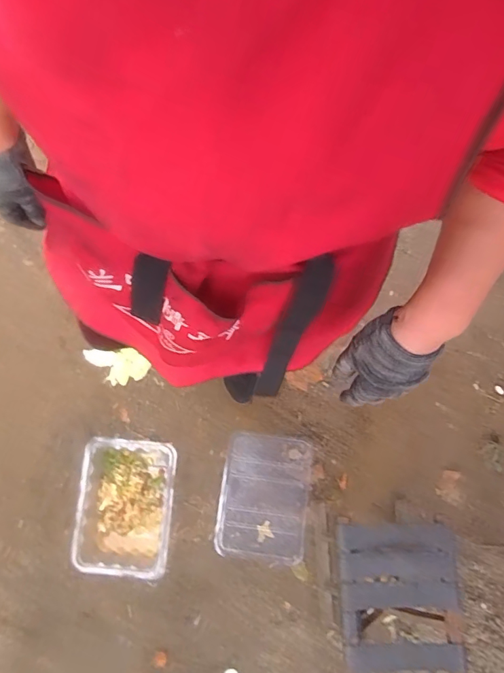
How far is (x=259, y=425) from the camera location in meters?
1.30

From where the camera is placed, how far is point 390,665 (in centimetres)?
102.2

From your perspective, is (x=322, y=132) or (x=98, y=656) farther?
(x=98, y=656)

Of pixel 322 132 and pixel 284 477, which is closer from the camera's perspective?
pixel 322 132

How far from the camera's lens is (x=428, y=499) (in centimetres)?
126.2

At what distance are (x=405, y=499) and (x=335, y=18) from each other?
4.207 feet

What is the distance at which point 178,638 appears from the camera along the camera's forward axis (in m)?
1.19

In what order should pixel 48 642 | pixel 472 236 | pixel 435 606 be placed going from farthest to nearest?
1. pixel 48 642
2. pixel 435 606
3. pixel 472 236

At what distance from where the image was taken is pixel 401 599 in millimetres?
962

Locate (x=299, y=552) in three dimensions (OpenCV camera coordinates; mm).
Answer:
(127, 570, 1210)

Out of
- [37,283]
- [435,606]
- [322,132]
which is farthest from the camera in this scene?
[37,283]

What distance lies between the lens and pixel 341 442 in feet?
4.23

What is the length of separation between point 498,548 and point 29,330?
147.7 cm

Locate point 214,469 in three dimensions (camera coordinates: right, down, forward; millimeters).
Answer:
(-105, 370, 1277)

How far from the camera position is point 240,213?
264 mm

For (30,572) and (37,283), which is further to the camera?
(37,283)

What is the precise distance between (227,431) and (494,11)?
1208mm

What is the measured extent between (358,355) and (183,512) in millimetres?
956

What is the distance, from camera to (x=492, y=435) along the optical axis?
132.1cm

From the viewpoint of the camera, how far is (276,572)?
1.21m

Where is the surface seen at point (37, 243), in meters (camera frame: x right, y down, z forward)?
(-0.694, -0.300, 1.484)

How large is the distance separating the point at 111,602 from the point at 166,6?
136.5 cm

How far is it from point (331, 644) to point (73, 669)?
2.174 ft
